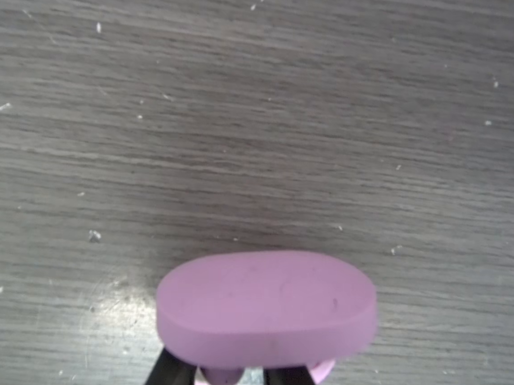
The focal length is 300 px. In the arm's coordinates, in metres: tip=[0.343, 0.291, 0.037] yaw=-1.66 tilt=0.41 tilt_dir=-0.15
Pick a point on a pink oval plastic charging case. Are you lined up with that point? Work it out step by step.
Pink oval plastic charging case: pixel (269, 331)
Spot straight below the gripper: (234, 290)
Error right in the image ≈ 0.007 m
Error up in the image ≈ 0.015 m, ignoring height (the point only appears below the landing spot because of the viewpoint)
Image right, in the arm's axes = (cos(yaw), sin(yaw)) = (cos(-1.66), sin(-1.66)) = (-0.089, -0.996)
Image up, in the arm's axes = (-sin(yaw), cos(yaw)) = (0.996, -0.089)
Move = error right * image right + error up * image up = 0.007 * (-0.089, -0.996) + 0.015 * (0.996, -0.089) = (0.014, -0.008) m
Target = tip + move = (0.343, 0.291) + (0.014, -0.008) = (0.357, 0.283) m
Length of the move = sqrt(0.014^2 + (-0.008)^2) = 0.016 m
Lined up (within 0.02 m)? 0.016 < 0.02, so yes
